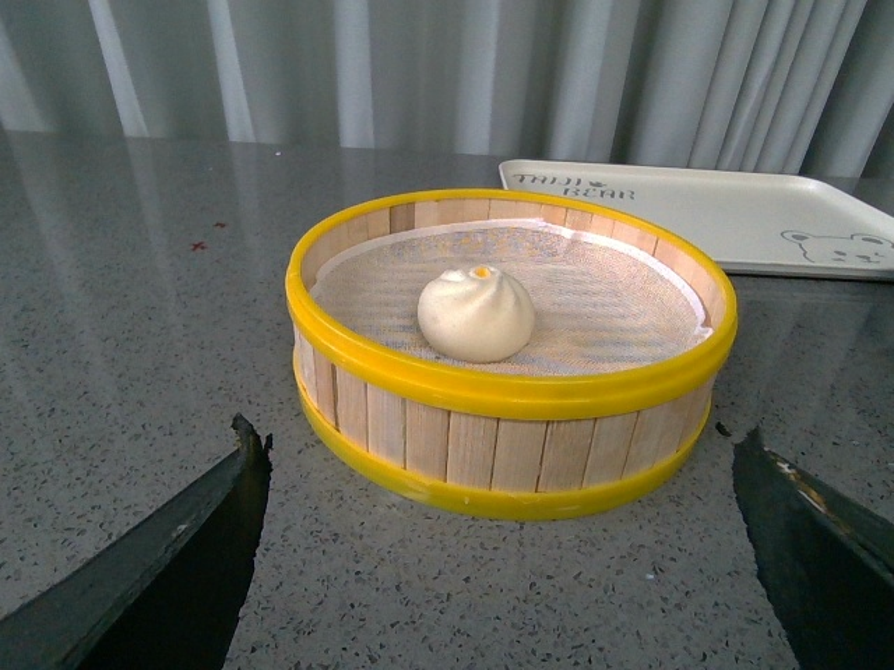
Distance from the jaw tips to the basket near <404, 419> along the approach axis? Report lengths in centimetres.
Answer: That'd be 8.9 cm.
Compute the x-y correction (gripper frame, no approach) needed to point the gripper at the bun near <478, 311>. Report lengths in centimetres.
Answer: Move 0.6 cm right and 4.7 cm down.
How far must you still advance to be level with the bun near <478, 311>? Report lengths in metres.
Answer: Approx. 0.154 m.
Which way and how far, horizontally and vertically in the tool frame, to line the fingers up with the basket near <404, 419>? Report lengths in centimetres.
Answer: Move 2.4 cm left and 6.0 cm down.
